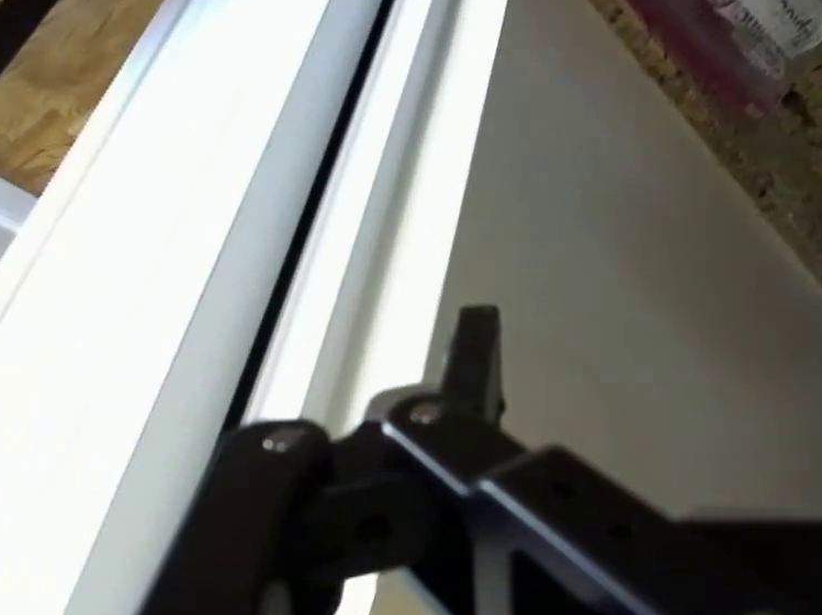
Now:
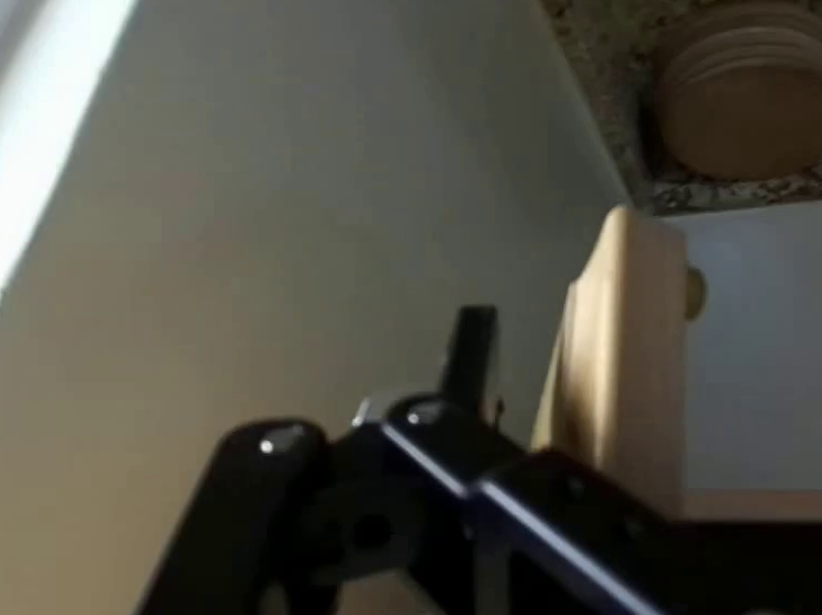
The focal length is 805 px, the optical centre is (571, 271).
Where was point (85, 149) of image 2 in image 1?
hidden
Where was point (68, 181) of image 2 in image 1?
hidden
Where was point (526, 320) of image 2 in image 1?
[774, 497]
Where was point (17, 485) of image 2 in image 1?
out of view
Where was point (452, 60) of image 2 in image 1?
[671, 274]
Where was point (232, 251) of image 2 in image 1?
hidden
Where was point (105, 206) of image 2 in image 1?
hidden
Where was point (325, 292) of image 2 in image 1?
hidden
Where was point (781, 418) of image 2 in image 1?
out of view
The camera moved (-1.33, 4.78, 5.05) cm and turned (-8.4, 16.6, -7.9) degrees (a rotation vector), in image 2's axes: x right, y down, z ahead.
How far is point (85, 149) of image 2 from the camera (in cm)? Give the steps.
In image 1: hidden, so can't triangulate
Depth by eye ≈ 23.7 cm
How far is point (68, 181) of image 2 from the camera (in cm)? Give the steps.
In image 1: hidden, so can't triangulate
Depth by eye ≈ 23.1 cm
